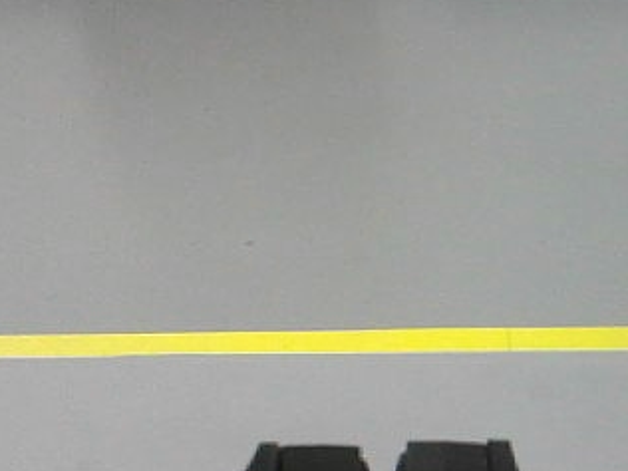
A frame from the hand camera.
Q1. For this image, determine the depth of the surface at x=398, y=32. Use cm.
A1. Estimated at 239.5 centimetres.

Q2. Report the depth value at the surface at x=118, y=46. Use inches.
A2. It's roughly 100.2 inches from the lens.

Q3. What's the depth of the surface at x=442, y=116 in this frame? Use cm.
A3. That's 201.6 centimetres.

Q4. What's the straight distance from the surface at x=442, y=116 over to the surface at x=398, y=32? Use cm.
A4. Roughly 45.6 centimetres in a straight line.

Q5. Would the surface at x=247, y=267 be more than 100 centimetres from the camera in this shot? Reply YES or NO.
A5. YES.

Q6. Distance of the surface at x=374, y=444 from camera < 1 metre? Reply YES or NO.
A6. NO.

